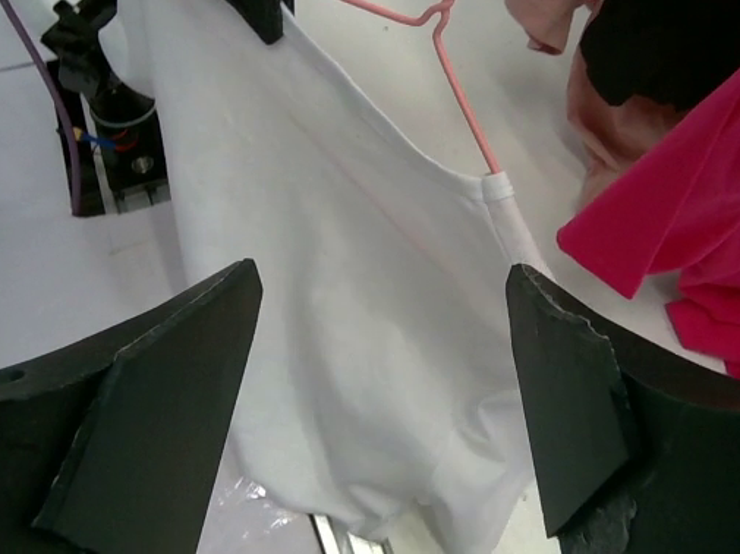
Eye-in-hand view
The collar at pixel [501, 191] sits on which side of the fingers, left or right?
It's right for the collar at pixel [501, 191].
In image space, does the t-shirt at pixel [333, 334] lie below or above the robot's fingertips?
The t-shirt at pixel [333, 334] appears below the robot's fingertips in the frame.
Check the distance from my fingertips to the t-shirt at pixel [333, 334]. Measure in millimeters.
About 263 millimeters from the t-shirt at pixel [333, 334].
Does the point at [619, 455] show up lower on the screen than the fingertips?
Yes.
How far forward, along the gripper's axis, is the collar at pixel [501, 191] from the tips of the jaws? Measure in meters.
Roughly 0.105 meters ahead of the tips.
